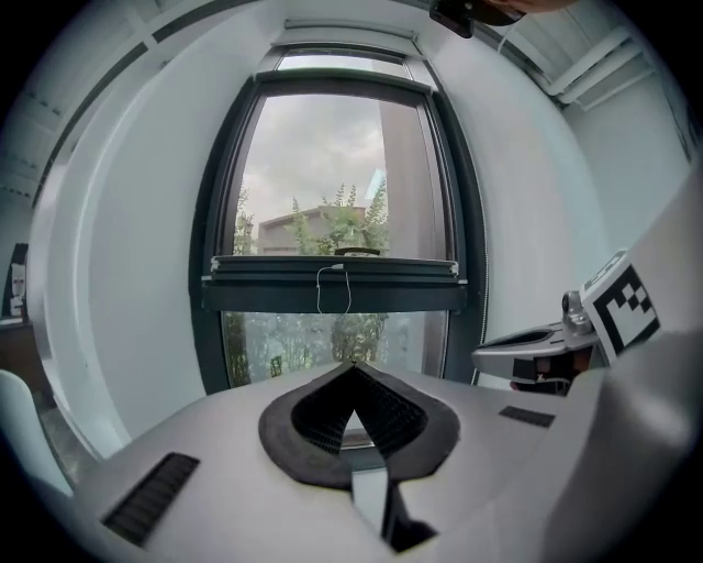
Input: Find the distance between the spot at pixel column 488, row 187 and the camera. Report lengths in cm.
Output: around 35.8 cm
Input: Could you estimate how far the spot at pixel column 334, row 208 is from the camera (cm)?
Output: around 45.5 cm
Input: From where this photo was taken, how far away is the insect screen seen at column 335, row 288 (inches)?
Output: around 15.0 in
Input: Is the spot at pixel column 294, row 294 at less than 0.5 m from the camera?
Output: yes
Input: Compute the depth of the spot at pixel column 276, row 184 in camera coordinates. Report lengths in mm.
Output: around 435 mm
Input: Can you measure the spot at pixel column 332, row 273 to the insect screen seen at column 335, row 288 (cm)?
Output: around 3.7 cm
